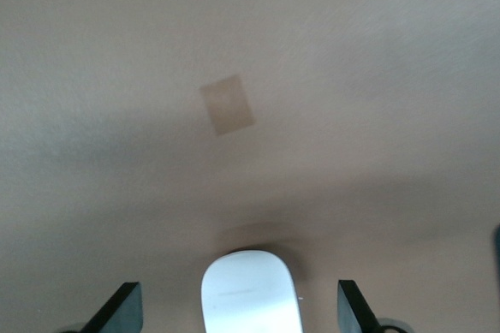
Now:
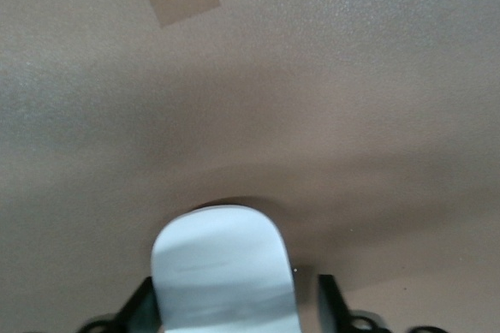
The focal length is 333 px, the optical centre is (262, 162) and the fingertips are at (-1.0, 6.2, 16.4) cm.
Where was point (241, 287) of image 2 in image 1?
[260, 304]
